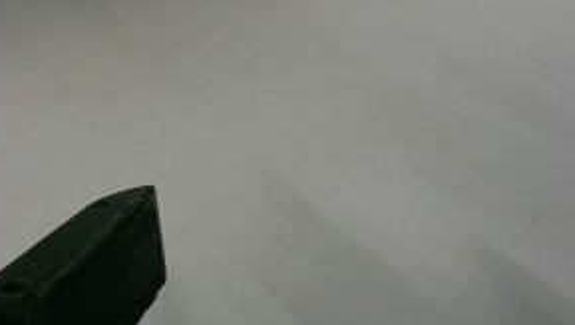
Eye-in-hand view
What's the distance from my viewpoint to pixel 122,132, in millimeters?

Estimated at 166 millimeters.

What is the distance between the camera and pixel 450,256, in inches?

It's roughly 4.7 inches from the lens.

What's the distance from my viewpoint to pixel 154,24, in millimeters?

195 millimeters.

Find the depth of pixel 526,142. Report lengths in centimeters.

Its depth is about 13.3 centimeters.

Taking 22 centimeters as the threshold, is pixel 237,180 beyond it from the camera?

no

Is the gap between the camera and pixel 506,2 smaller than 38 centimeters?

yes

